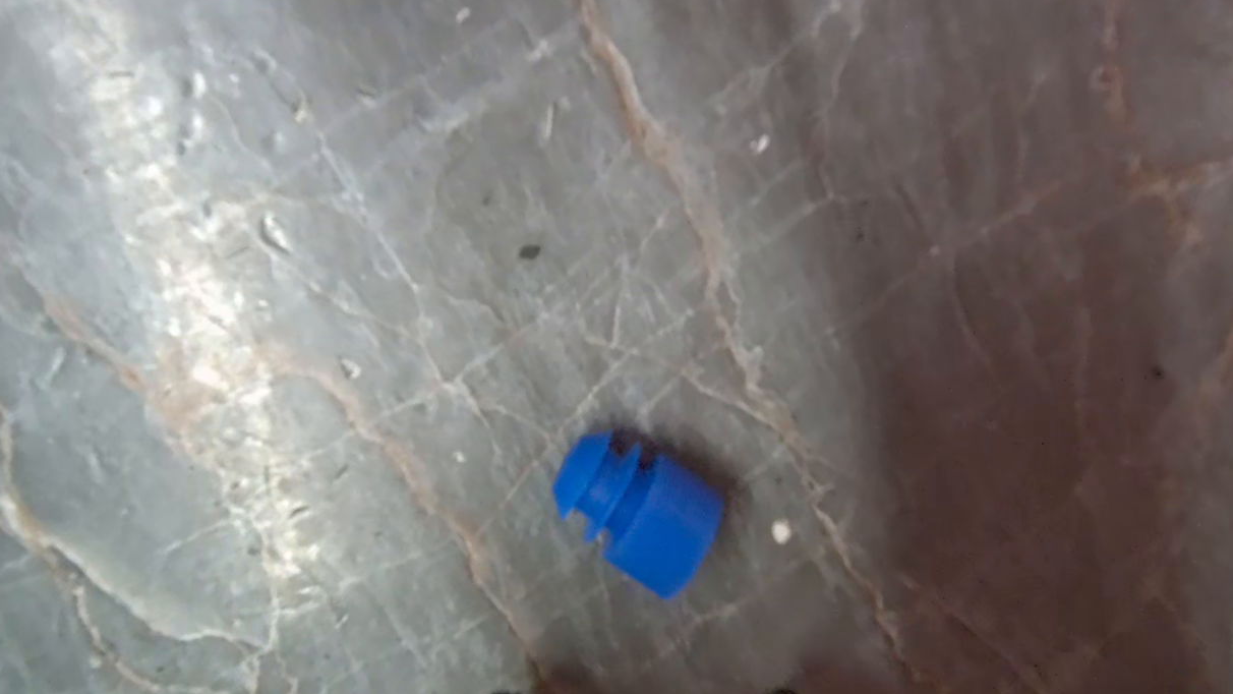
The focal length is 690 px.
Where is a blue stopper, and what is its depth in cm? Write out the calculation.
Pixel: (639, 497)
Edges: (565, 460), (706, 554)
Apparent size = sqrt((706 - 565)**2 + (554 - 460)**2) = 169 px
Physical size ~ 2.2 cm
Distance from the camera = focal length * physical size / apparent size = 690 * 2.2 / 169 = 9.0 cm
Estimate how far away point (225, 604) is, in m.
0.098
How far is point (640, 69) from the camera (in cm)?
9.3
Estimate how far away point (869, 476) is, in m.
0.106
